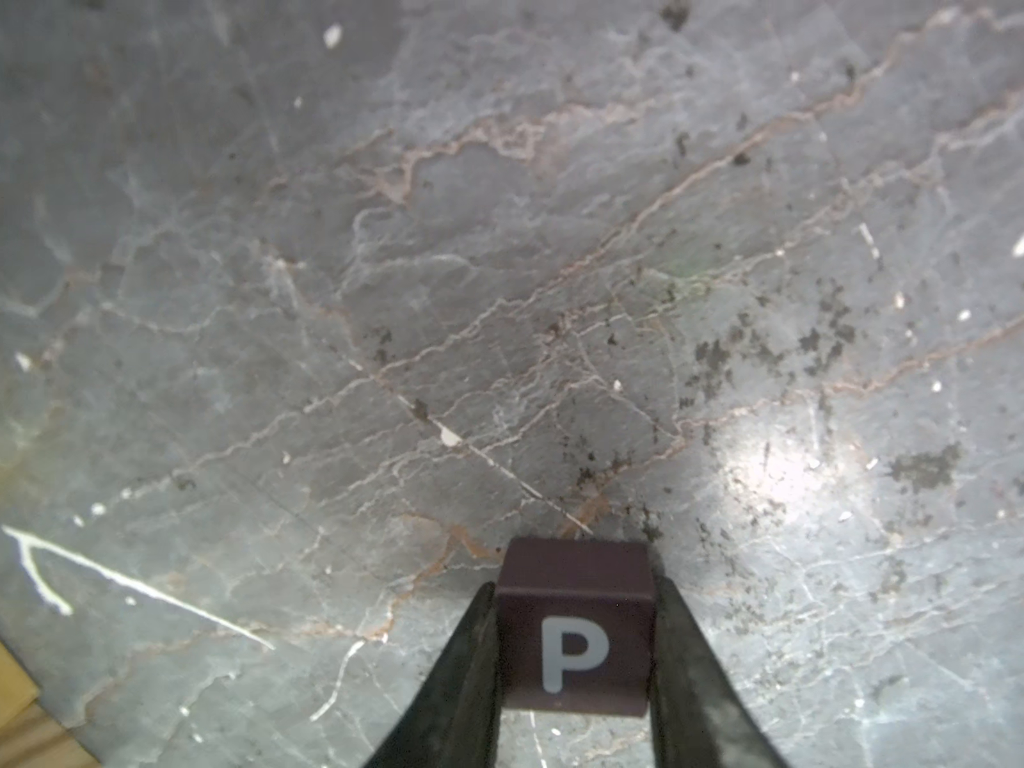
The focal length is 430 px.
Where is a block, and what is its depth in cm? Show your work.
Location: (575, 590)
Opposite edges: (498, 621), (653, 631)
Size in pixels = √((653 - 498)² + (631 - 621)²) = 155 px
Physical size ≈ 3.0 cm
Distance = focal length × physical size / size in pixels = 430 × 3.0 / 155 = 8.3 cm
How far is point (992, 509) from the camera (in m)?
0.085
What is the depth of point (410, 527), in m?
0.096
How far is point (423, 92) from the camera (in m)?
0.072
